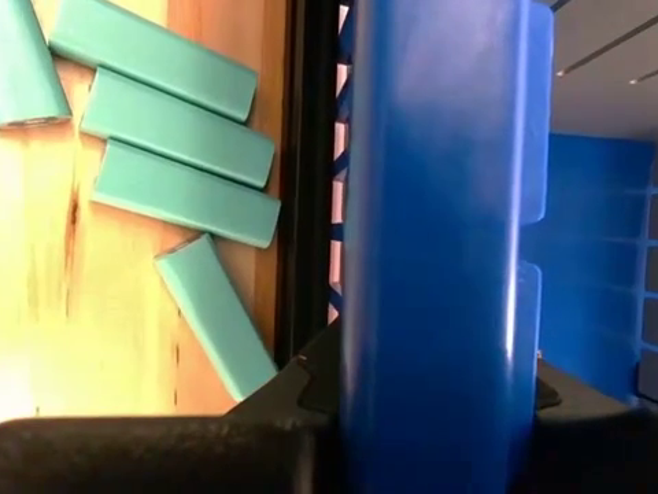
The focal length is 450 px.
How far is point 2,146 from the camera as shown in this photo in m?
0.164

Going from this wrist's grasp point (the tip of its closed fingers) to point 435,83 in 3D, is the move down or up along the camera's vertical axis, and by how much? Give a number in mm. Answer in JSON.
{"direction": "up", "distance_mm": 38}

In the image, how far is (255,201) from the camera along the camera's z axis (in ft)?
0.643

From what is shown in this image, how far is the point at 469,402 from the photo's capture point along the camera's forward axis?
0.051 m

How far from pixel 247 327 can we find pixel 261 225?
0.046m

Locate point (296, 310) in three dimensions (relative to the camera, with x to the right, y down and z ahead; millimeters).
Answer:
(-14, 29, 201)

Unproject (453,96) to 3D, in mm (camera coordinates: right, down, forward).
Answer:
(15, -17, 51)

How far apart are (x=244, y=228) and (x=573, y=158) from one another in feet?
0.629

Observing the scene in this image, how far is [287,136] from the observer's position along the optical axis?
0.656ft

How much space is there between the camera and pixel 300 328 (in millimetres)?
201

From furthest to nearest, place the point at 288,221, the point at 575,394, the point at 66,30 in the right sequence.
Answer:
1. the point at 288,221
2. the point at 66,30
3. the point at 575,394

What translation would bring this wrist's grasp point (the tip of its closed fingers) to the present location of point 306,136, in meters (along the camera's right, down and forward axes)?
(-0.028, -0.066, 0.085)

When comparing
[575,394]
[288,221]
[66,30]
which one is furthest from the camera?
[288,221]

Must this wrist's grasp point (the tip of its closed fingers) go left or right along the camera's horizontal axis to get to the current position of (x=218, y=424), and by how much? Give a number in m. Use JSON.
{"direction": "left", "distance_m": 0.028}

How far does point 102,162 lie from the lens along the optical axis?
0.170 metres

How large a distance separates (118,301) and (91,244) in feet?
0.081

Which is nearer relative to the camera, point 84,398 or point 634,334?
point 84,398

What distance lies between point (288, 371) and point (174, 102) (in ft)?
0.460

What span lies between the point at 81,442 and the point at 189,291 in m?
0.158

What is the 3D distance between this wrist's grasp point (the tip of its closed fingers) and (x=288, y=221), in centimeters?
10.7

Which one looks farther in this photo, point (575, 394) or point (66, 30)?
point (66, 30)

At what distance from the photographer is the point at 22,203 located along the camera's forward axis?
16.9 cm

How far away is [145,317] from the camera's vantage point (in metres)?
0.191

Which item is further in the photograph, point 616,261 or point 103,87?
point 616,261

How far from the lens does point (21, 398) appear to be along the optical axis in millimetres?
176

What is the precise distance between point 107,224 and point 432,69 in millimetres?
164

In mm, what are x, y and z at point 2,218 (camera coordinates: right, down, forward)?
(-116, -10, 167)
